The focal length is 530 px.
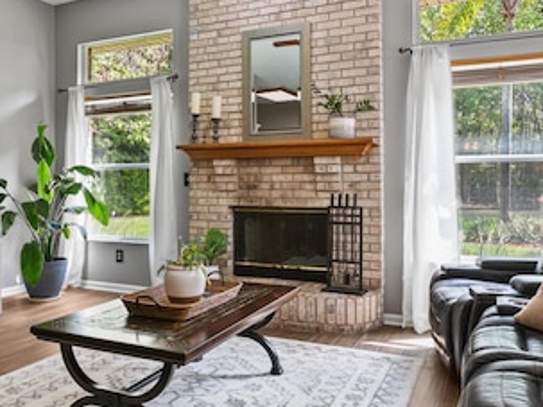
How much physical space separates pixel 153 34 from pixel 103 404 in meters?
3.78

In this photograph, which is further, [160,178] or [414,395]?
[160,178]

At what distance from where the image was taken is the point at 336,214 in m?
4.26

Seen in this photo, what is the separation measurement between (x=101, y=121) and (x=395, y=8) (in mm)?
3105

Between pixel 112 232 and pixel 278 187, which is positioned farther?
pixel 112 232

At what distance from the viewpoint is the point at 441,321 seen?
292 cm

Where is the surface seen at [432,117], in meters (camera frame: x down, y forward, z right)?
(-0.63, 3.90, 1.15)

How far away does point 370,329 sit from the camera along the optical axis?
13.2ft

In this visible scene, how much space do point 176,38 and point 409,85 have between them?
2225mm

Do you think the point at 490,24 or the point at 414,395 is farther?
the point at 490,24

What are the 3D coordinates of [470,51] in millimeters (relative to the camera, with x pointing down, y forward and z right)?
(-1107, 3870, 1417)

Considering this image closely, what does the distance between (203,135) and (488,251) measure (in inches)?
97.1

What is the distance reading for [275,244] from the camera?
14.9 feet

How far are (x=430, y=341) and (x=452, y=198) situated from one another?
40.2 inches

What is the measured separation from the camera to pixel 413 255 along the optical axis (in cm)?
404

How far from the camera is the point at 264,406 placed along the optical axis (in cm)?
264

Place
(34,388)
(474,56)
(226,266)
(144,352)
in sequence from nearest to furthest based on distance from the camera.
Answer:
1. (144,352)
2. (34,388)
3. (474,56)
4. (226,266)

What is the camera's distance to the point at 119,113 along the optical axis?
5284 millimetres

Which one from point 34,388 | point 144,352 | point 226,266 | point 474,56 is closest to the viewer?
point 144,352

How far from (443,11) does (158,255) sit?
3.16m

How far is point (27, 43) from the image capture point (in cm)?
514

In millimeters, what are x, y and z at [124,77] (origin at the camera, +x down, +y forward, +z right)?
(-1284, 5194, -1509)

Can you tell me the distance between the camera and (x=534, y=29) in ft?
12.1
